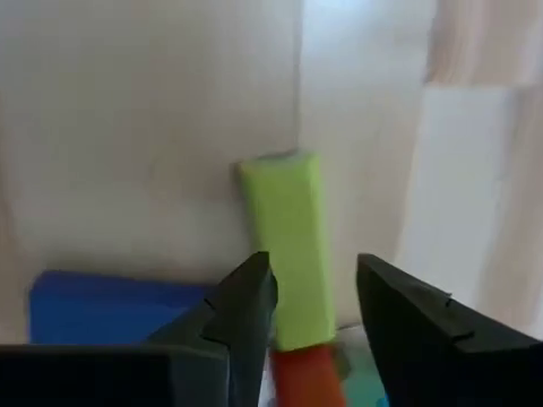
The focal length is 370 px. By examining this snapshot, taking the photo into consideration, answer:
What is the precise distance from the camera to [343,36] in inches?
4.56

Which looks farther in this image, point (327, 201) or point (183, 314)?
point (327, 201)

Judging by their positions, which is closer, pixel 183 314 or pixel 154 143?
pixel 183 314

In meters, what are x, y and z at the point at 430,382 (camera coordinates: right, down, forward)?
(0.028, 0.032, 0.065)

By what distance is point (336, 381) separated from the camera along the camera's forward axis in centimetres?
14.2

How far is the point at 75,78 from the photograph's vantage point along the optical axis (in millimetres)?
111

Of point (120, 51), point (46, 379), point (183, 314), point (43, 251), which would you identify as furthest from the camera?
point (43, 251)

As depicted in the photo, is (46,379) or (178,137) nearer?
(46,379)

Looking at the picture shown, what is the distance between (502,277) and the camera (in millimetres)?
165

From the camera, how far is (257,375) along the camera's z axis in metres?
0.084

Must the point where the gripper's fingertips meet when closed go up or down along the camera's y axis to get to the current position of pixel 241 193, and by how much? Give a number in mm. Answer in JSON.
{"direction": "up", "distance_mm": 22}

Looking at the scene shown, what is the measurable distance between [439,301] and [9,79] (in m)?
0.128

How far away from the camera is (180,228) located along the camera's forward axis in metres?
0.134

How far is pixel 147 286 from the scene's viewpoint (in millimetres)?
137

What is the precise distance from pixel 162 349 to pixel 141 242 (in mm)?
105

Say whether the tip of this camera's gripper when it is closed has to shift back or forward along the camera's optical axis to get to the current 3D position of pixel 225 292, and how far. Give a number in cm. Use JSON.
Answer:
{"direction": "back", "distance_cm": 3.1}

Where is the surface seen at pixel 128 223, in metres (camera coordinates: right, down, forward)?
(-0.050, 0.007, 0.131)

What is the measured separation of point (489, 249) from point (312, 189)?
93 mm

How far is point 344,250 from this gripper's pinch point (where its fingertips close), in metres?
0.042

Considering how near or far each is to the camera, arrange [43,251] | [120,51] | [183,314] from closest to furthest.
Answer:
[183,314]
[120,51]
[43,251]

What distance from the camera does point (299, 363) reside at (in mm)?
147

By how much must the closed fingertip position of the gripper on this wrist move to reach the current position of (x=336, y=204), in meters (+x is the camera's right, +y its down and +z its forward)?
(0.011, -0.019, 0.030)

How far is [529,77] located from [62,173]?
0.543 ft

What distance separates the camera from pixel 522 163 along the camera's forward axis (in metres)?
0.143

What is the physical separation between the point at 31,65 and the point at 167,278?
0.271 feet

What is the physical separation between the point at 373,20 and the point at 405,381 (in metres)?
0.103

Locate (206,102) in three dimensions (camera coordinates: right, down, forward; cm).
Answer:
(-2.1, -3.2, 11.8)
